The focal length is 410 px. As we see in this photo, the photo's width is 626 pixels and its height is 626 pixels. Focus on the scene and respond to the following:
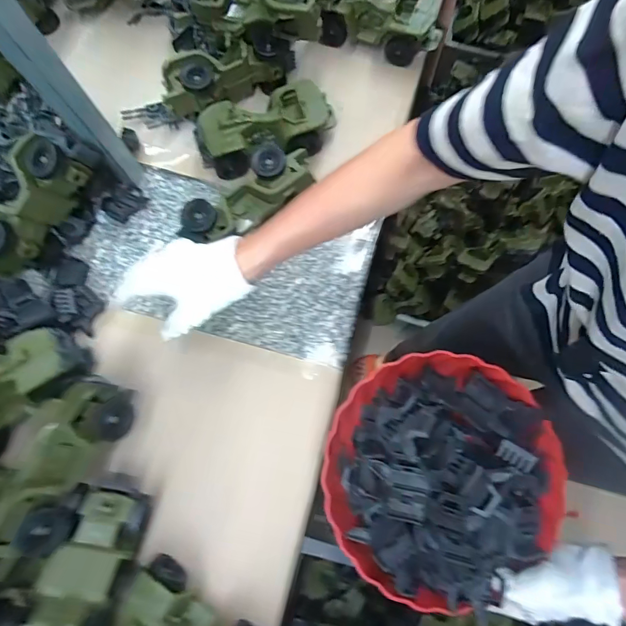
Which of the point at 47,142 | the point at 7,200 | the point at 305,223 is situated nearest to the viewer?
the point at 305,223

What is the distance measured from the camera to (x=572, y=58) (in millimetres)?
206

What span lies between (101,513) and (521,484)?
427mm

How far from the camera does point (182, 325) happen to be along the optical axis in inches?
17.65

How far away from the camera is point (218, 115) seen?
1.743ft

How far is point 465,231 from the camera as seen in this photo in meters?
0.99

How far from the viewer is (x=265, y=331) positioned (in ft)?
1.82

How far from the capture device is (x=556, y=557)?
0.40 meters

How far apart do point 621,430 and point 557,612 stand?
0.594ft

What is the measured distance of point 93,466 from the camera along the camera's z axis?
49.1 centimetres

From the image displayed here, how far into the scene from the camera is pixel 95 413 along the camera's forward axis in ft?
1.50

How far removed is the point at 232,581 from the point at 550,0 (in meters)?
1.39

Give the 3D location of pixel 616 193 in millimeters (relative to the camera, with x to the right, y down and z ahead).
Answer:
(181, -71, 234)

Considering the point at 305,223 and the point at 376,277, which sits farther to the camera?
the point at 376,277

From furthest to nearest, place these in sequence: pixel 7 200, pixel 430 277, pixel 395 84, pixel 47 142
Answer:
pixel 430 277 → pixel 395 84 → pixel 7 200 → pixel 47 142

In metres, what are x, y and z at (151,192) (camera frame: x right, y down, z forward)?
(-0.238, -0.180, 0.608)

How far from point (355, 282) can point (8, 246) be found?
1.423 ft

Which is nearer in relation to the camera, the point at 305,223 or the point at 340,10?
the point at 305,223

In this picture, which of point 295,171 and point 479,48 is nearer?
point 295,171

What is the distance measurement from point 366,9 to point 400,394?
0.56 meters

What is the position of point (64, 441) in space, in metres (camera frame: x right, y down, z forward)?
(-0.258, 0.133, 0.444)

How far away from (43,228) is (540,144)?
568 mm

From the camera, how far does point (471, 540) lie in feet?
1.25
